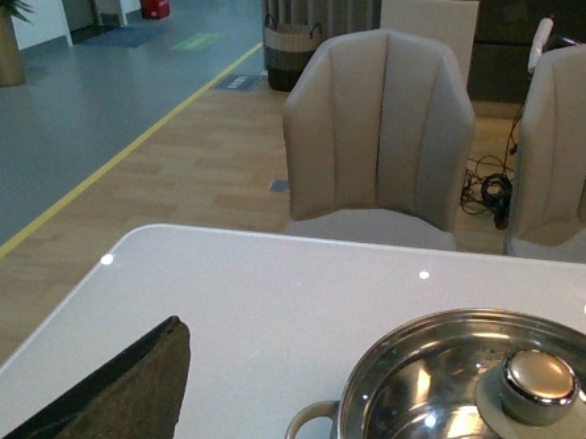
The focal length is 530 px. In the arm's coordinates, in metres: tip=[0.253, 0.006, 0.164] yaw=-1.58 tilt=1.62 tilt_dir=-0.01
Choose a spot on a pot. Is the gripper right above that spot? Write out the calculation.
Pot: pixel (385, 433)
Where the gripper would land: below the picture
Offset right in the picture ≈ 0.023 m
Offset up in the picture ≈ 0.204 m
Picture right, in the arm's axes = (cos(yaw), sin(yaw)) = (cos(-1.58), sin(-1.58)) = (-0.009, -1.000)
Picture up, in the arm's axes = (-sin(yaw), cos(yaw)) = (1.000, -0.009)
Move = offset right × picture right + offset up × picture up = 0.023 × (-0.009, -1.000) + 0.204 × (1.000, -0.009) = (0.204, -0.025) m
New position = tip + move = (0.253, 0.006) + (0.204, -0.025) = (0.457, -0.019) m
Distance to move = √(0.204² + (-0.025)²) = 0.206 m
Lined up (within 0.02 m)? 0.206 ≥ 0.02, so no
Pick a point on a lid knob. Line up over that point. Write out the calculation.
Lid knob: pixel (540, 380)
Where the gripper would land: below the picture
Offset right in the picture ≈ 0.106 m
Offset up in the picture ≈ 0.153 m
Picture right, in the arm's axes = (cos(yaw), sin(yaw)) = (cos(-1.58), sin(-1.58)) = (-0.009, -1.000)
Picture up, in the arm's axes = (-sin(yaw), cos(yaw)) = (1.000, -0.009)
Move = offset right × picture right + offset up × picture up = 0.106 × (-0.009, -1.000) + 0.153 × (1.000, -0.009) = (0.152, -0.107) m
New position = tip + move = (0.253, 0.006) + (0.152, -0.107) = (0.405, -0.101) m
Distance to move = √(0.152² + (-0.107)²) = 0.186 m
Lined up before moving (within 0.02 m)? 0.186 ≥ 0.02, so no
